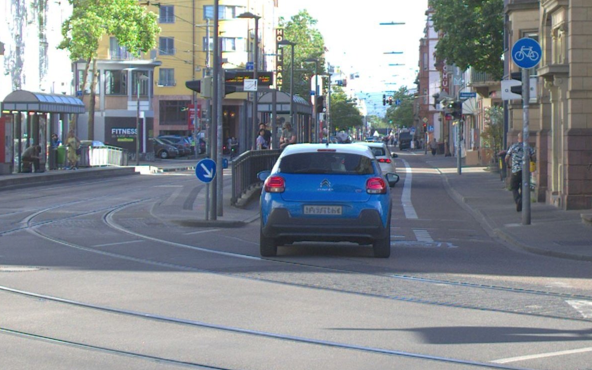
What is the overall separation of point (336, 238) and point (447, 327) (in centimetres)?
695

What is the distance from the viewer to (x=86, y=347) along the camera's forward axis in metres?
13.5

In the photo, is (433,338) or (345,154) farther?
(345,154)

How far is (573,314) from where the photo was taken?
15.6 metres

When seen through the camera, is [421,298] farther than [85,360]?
Yes

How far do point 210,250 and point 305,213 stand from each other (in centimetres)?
213

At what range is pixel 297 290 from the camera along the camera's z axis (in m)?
18.1

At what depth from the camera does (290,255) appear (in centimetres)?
2207

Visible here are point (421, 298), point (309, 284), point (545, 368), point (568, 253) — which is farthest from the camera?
point (568, 253)

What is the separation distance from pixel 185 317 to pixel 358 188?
20.1ft

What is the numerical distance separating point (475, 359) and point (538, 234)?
1463cm

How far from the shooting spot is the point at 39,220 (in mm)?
29671

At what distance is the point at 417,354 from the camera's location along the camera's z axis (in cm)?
1299

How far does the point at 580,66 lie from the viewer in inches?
1487

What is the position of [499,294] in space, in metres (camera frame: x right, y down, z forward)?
(2.07, 1.11, 17.47)

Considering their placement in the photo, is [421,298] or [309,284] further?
[309,284]

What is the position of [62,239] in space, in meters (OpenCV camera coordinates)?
(-3.35, 0.78, 24.76)

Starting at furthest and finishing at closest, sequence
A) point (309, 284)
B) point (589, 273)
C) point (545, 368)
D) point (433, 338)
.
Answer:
1. point (589, 273)
2. point (309, 284)
3. point (433, 338)
4. point (545, 368)

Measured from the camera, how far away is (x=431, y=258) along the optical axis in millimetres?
22272

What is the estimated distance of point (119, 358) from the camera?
12767mm

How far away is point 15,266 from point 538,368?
959 centimetres

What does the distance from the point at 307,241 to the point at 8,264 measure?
12.6 feet

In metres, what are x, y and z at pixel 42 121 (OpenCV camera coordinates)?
(-9.35, -2.34, 63.56)
